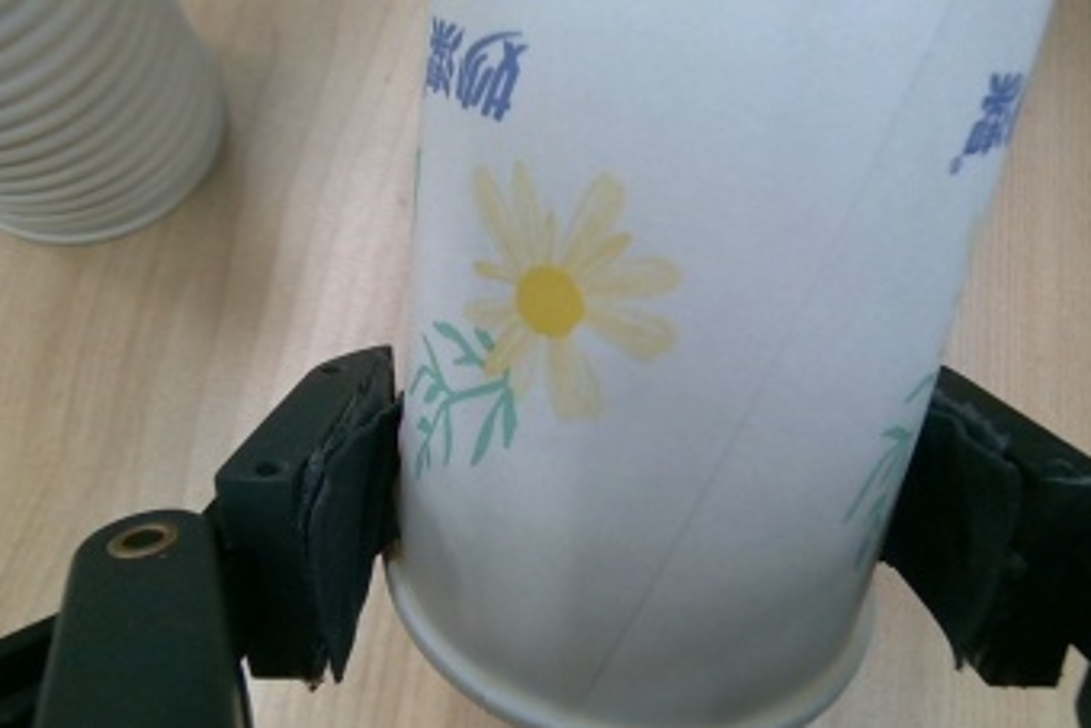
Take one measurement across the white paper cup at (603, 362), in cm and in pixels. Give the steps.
Actual size: about 5.4 cm
Opposite edges: (412, 348), (927, 386)
Size in pixels = sqrt((927 - 412)^2 + (386 - 348)^2) = 516 px
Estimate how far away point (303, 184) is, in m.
0.19
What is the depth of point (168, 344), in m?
0.17
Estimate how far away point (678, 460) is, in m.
0.07
